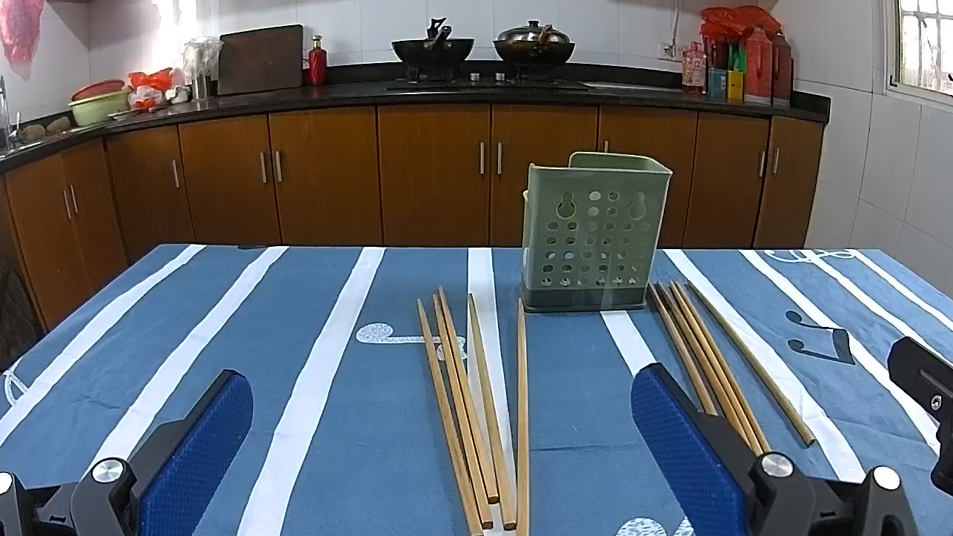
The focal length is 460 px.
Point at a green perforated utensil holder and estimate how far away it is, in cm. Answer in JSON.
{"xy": [593, 211], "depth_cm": 39.4}
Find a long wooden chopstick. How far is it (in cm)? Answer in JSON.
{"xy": [437, 382], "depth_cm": 33.2}
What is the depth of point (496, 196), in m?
1.579
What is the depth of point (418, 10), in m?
1.843
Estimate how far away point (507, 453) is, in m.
0.269
